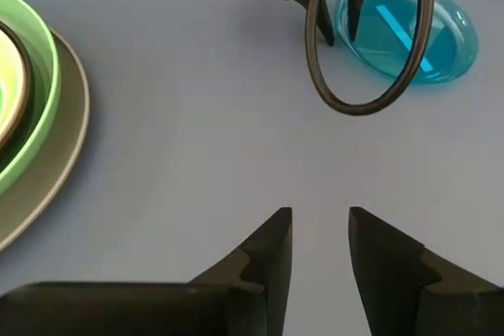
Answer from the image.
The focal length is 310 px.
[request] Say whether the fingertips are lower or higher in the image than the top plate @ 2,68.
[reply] lower
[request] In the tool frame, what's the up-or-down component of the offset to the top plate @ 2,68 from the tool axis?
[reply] 0.044 metres up
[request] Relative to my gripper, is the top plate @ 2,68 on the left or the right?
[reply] left
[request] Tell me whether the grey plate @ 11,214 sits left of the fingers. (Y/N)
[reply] Y
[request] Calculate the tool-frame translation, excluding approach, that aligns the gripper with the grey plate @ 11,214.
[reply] 0.193 metres left, 0.044 metres down
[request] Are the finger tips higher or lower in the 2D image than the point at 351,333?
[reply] higher
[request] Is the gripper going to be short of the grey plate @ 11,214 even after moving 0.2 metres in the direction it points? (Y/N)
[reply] N
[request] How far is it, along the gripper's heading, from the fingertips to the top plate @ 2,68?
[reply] roughly 0.151 metres
